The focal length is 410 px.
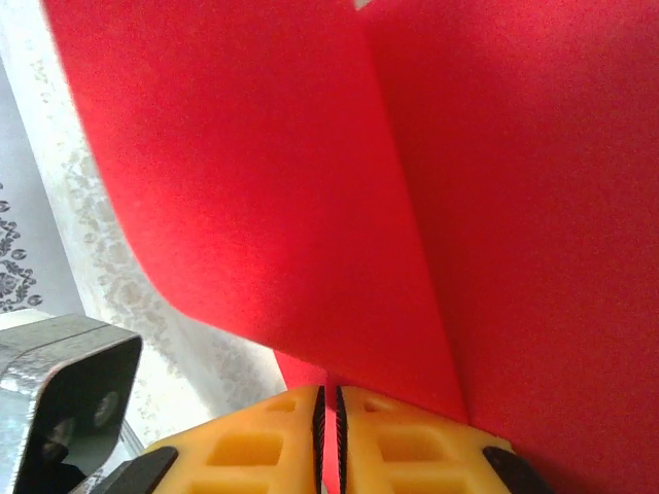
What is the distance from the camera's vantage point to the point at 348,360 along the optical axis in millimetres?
81

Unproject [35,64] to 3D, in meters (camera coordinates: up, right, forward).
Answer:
(0.132, -0.208, 0.283)

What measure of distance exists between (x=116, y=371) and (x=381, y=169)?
4.08 inches

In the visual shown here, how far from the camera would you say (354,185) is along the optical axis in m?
0.071

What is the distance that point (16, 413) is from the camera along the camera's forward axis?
0.092 m

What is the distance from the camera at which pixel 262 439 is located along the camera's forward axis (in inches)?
2.78

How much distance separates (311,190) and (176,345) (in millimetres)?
161

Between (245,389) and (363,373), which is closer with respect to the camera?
(363,373)

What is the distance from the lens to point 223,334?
149 mm

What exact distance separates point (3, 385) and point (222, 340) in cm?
6.9

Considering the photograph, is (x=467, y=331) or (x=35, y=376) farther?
(x=35, y=376)

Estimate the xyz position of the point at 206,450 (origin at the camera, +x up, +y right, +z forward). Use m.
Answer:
(-0.032, -0.020, 0.064)

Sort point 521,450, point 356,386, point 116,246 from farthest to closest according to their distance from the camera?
point 116,246 → point 356,386 → point 521,450

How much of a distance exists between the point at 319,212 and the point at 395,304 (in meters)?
0.022

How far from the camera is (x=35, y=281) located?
49.0cm

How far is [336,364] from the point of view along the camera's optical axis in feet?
0.272

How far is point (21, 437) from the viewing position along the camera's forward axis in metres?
0.093

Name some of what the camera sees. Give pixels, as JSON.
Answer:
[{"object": "paper", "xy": [288, 175]}]
